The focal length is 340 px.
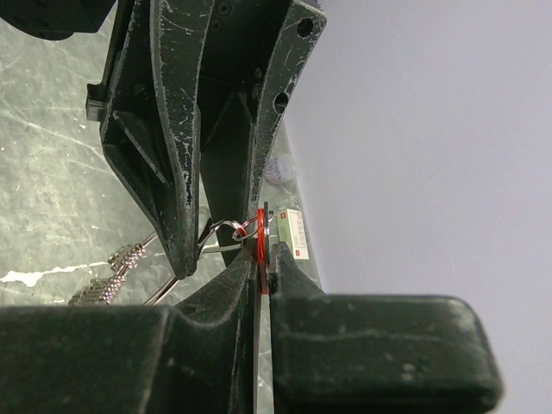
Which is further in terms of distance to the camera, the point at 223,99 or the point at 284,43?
the point at 223,99

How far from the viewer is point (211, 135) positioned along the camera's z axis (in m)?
0.19

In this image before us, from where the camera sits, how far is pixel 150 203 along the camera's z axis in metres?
0.16

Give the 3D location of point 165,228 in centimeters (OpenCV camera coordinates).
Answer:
(-5.3, 1.1, 15.2)

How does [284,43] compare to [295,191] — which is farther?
[295,191]

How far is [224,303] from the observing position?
82 mm

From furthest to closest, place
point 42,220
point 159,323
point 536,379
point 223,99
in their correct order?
point 536,379 → point 42,220 → point 223,99 → point 159,323

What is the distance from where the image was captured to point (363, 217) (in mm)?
781

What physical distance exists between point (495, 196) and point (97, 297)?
0.67m

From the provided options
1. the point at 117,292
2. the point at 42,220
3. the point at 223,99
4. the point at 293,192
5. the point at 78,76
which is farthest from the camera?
the point at 293,192

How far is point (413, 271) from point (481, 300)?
134 millimetres

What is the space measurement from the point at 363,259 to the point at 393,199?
0.508ft

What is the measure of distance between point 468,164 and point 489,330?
317 millimetres

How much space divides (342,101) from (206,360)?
2.679ft

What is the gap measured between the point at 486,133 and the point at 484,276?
0.27 m

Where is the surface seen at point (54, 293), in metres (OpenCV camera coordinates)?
(-0.267, 0.104, 0.393)

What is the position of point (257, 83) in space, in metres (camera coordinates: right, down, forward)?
(-0.011, -0.056, 0.155)

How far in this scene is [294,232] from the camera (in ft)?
2.40

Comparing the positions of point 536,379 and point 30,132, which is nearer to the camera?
point 30,132

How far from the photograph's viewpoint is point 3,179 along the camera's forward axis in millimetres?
381

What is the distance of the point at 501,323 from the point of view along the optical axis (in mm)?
619

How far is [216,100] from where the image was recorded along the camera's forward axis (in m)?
0.17

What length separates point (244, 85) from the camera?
16.4 centimetres
